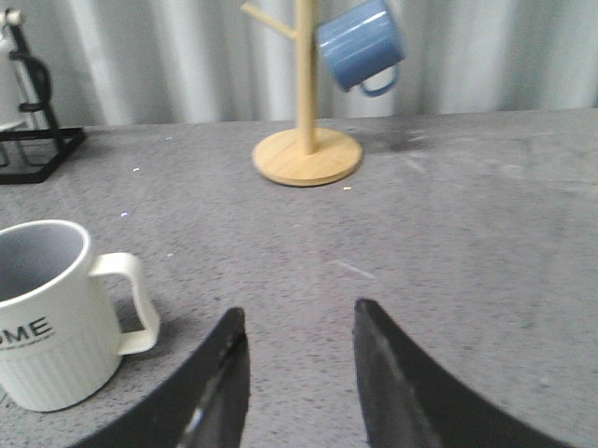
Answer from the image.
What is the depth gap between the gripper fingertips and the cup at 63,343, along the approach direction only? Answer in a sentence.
That'd be 11.9 centimetres.
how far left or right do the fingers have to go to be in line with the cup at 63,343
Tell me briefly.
Roughly 13.3 centimetres left.
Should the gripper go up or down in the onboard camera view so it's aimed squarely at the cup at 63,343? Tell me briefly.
Down, in the image.
